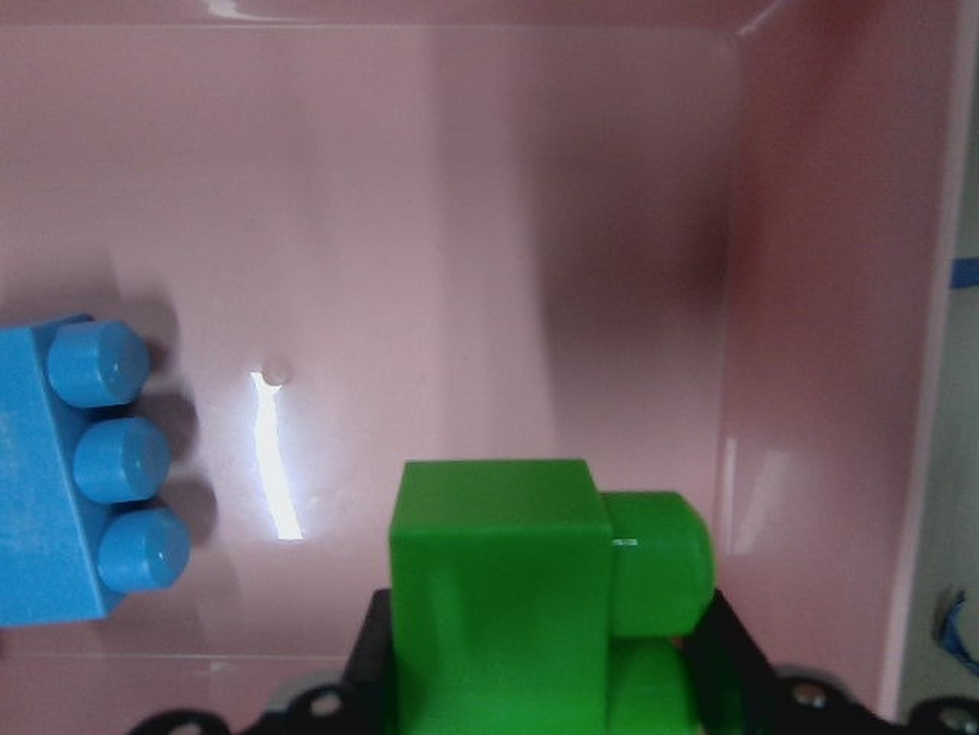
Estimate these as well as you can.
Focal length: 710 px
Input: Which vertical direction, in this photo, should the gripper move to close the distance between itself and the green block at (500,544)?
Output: up
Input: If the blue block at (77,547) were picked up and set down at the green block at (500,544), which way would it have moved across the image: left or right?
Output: right
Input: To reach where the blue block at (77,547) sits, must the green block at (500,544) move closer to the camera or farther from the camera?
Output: farther
